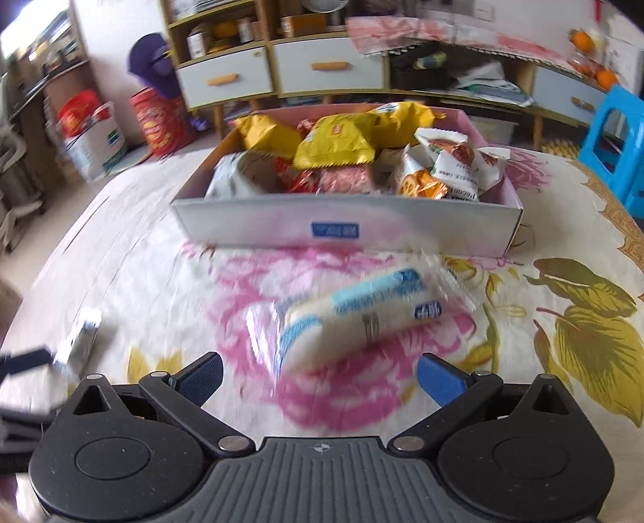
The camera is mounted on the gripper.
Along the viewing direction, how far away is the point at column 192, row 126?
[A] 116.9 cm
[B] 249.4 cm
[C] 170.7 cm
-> [A]
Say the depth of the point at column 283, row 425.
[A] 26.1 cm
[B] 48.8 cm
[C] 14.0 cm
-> [C]
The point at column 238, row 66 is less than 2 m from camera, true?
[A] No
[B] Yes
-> [B]
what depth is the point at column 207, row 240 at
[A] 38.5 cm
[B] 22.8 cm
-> [B]
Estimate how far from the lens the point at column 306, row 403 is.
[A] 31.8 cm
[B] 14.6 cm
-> [B]
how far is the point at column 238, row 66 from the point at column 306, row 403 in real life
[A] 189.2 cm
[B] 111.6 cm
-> [B]
